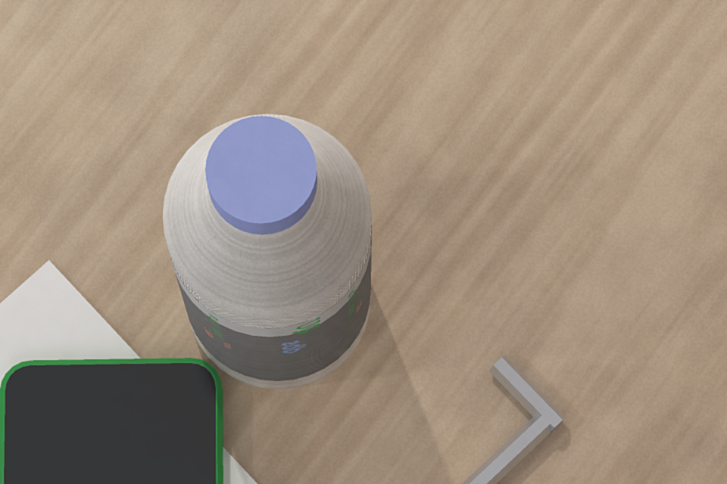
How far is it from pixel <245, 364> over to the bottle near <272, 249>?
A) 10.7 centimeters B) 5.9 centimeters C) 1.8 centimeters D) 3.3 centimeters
A
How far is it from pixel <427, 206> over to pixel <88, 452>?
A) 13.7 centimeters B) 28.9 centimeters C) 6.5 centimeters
A
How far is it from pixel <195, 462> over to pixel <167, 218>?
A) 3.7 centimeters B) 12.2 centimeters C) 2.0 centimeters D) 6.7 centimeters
B
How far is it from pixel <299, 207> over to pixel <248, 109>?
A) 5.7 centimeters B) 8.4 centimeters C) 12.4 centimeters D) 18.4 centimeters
D
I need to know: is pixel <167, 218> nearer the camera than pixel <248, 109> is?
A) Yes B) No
A
